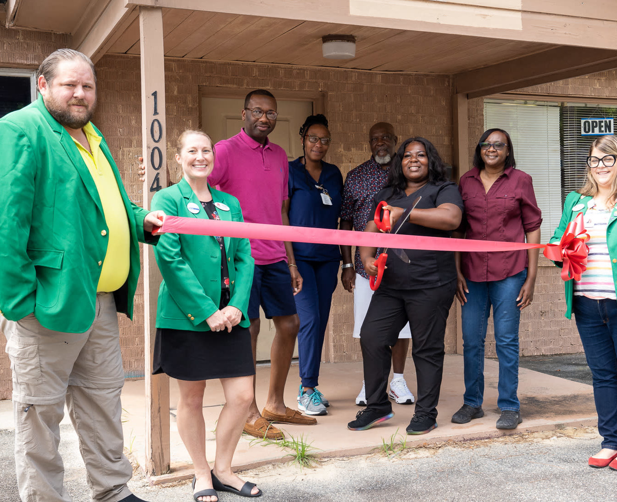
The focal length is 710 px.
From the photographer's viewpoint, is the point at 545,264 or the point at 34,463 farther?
the point at 545,264

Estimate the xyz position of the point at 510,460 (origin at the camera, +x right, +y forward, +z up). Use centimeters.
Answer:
(120, 420, -125)

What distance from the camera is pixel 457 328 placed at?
716 centimetres

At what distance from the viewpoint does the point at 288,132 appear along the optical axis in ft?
21.9

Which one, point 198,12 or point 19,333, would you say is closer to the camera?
point 19,333

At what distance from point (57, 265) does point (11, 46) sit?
359cm

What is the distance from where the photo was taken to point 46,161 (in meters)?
2.91

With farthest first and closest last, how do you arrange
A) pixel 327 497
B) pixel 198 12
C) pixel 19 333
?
1. pixel 198 12
2. pixel 327 497
3. pixel 19 333

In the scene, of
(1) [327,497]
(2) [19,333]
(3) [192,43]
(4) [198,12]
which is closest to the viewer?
(2) [19,333]

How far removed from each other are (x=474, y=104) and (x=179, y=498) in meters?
5.14

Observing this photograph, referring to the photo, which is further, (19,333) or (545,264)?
(545,264)

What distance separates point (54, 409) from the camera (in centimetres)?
301

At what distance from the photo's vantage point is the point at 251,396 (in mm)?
3540

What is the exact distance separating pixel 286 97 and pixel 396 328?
9.67 feet

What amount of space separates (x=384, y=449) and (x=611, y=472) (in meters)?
1.28

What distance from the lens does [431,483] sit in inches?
151

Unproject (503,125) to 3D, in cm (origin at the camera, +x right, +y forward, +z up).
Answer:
(207, 746, 133)

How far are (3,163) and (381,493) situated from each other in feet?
7.98

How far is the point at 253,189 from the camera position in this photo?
4.41 metres

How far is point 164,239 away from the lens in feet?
10.9

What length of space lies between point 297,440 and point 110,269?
6.01 feet

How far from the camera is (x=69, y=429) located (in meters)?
5.01

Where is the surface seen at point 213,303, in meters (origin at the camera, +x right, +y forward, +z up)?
(-0.45, 3.42, -0.25)
